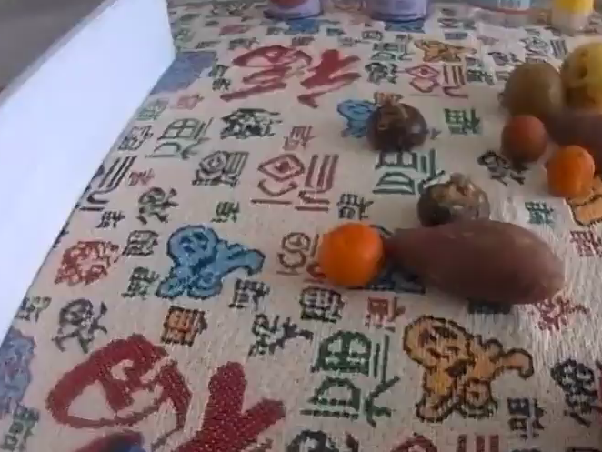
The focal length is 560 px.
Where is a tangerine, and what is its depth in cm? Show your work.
Pixel: (351, 254)
Endpoints: (315, 255), (385, 255)
Apparent span = 385 - 315 = 70 px
True span ~ 3.5 cm
Depth = focal length * true span / apparent span = 560 * 3.5 / 70 = 28.0 cm
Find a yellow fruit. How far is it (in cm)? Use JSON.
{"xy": [601, 78], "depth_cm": 36.8}
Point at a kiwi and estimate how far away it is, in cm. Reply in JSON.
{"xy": [533, 90], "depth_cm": 37.8}
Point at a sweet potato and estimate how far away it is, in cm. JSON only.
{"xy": [474, 260], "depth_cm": 26.0}
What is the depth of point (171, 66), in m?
0.485
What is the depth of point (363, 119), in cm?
40.4
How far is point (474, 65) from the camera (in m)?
0.473
